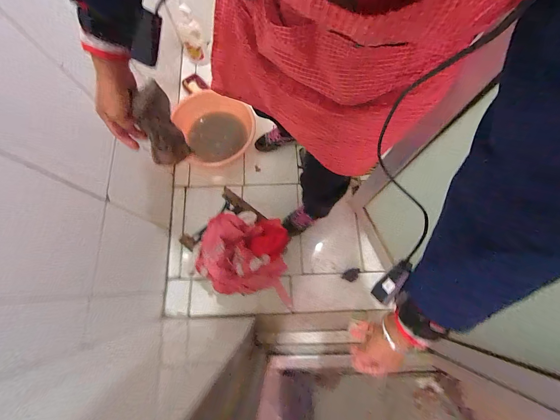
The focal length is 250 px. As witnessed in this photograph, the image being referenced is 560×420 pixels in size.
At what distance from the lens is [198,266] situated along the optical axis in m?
0.72

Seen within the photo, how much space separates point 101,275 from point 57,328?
0.15m

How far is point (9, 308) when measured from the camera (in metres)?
0.47

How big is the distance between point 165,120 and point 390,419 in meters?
1.26

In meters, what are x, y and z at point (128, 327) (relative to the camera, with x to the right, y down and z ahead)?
(-0.459, 0.357, 0.770)

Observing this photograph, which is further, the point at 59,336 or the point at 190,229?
the point at 190,229

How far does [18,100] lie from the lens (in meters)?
0.49

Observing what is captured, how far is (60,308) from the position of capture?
560mm

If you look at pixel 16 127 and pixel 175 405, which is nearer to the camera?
pixel 16 127

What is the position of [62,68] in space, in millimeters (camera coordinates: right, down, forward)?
(-502, -325, 585)

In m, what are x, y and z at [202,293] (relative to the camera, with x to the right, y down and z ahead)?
(-0.303, 0.324, 0.989)

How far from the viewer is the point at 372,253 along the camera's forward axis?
101.4 cm

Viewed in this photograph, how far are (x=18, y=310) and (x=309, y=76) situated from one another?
67.6 cm

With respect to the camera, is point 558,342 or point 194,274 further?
point 194,274

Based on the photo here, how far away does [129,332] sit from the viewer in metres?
0.77

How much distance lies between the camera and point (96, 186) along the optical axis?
66.2 cm

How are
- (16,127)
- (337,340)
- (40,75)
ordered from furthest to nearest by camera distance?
(337,340) → (40,75) → (16,127)

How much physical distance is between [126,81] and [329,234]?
0.85 m

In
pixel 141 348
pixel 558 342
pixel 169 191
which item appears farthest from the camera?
pixel 169 191

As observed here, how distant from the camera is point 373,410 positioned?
994 millimetres

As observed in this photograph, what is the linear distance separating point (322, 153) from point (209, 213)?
685 mm

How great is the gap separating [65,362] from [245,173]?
2.708 ft

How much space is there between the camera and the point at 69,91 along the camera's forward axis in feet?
1.99
